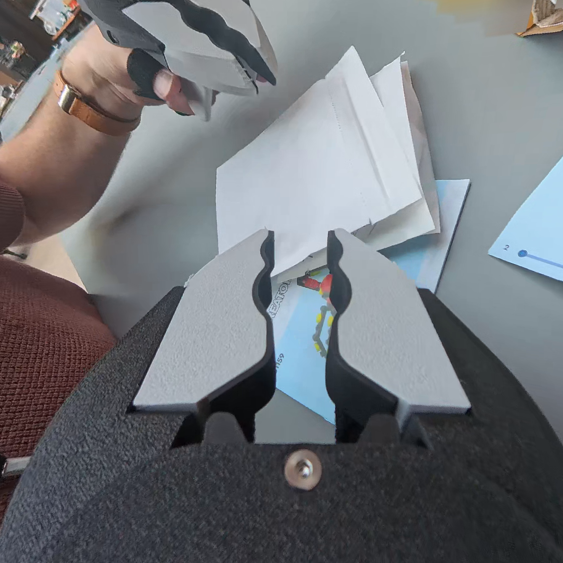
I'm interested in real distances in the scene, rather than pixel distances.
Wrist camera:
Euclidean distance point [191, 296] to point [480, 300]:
0.118 m.
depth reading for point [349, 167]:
0.166 m.
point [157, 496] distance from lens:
0.050 m.
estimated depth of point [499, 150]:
0.141 m.
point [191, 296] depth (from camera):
0.092 m.
